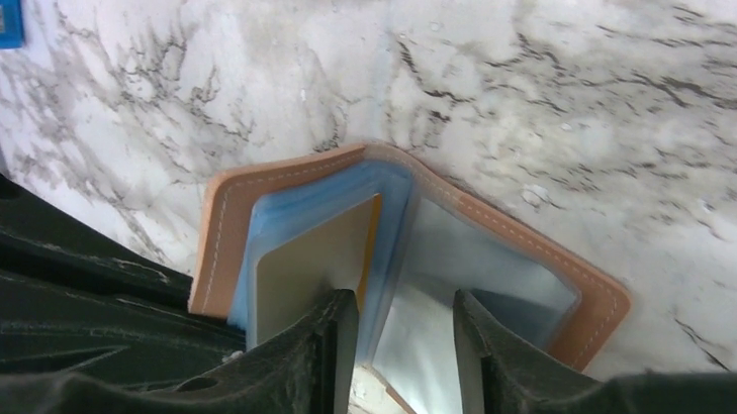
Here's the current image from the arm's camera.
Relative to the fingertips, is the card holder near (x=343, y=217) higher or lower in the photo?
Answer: Higher
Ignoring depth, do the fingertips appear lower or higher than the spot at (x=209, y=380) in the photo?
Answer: Higher
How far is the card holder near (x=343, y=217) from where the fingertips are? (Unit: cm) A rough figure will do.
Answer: Around 3 centimetres
